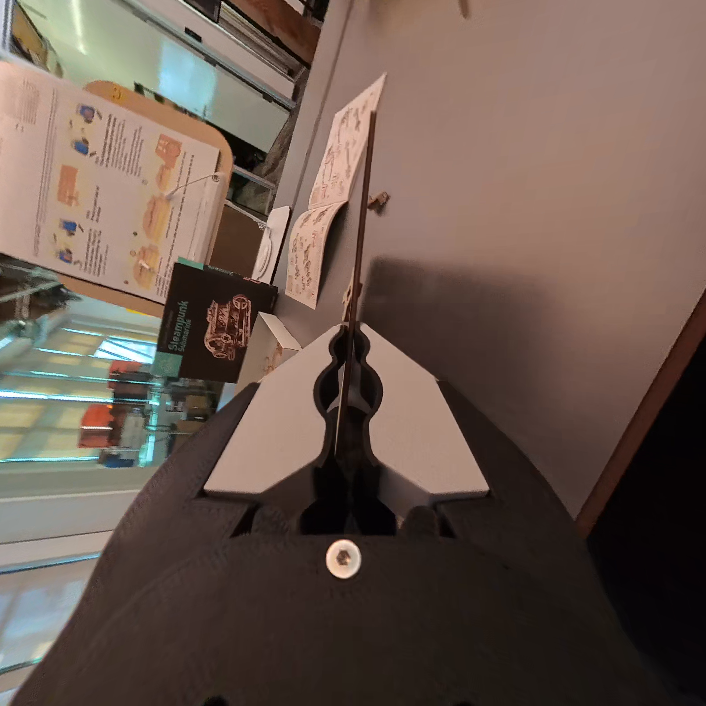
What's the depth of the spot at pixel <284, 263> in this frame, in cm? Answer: roughly 56.3 cm
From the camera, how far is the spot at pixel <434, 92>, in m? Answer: roughly 0.282 m
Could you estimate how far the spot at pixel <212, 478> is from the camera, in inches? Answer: roughly 2.7 in
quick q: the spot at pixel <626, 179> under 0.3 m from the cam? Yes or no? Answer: yes
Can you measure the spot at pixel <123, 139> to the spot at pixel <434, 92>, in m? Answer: roughly 0.497 m
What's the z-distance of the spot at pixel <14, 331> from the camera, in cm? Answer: roughly 447.1 cm
